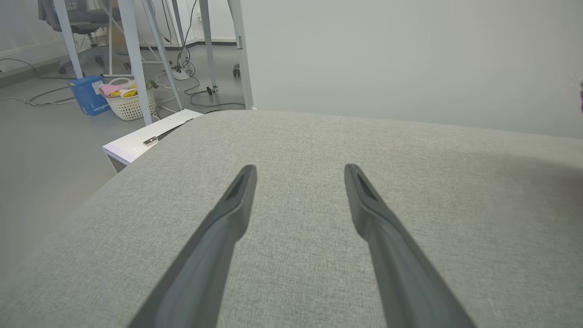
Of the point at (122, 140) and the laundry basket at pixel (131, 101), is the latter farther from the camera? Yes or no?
yes

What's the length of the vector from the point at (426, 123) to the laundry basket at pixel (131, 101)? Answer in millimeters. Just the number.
1348

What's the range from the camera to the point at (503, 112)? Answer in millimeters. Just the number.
539

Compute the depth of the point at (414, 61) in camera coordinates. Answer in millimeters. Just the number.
531

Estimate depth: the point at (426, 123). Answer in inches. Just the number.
15.2

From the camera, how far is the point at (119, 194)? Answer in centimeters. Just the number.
27.0

